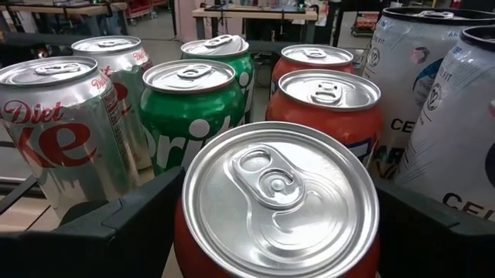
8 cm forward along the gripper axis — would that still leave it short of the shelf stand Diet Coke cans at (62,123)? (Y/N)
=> N.
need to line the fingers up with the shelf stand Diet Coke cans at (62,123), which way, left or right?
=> It's left for the shelf stand Diet Coke cans at (62,123).
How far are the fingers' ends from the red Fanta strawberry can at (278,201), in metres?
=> Around 0.034 m to the red Fanta strawberry can at (278,201).
